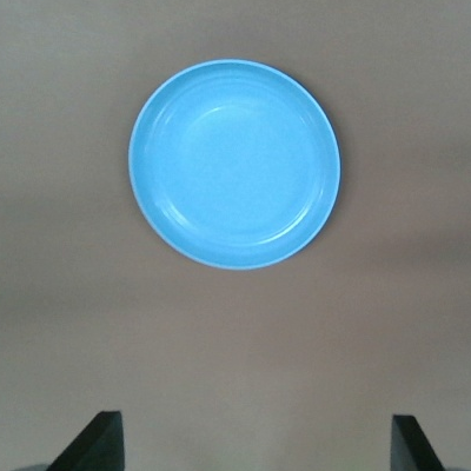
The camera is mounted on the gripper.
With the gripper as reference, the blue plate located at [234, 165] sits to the left.
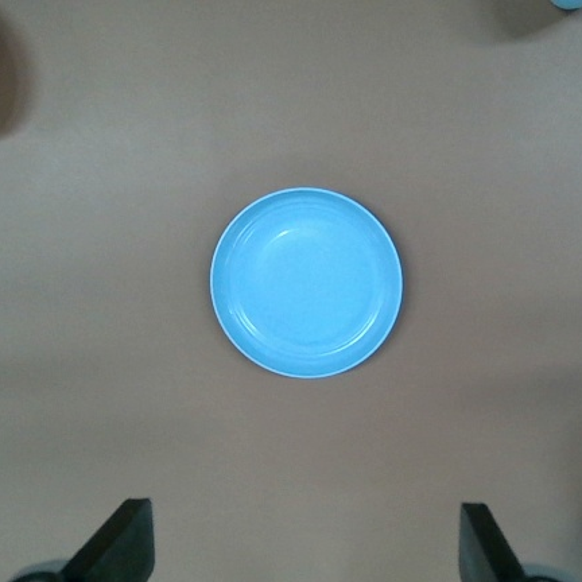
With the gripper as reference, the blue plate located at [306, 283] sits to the left.
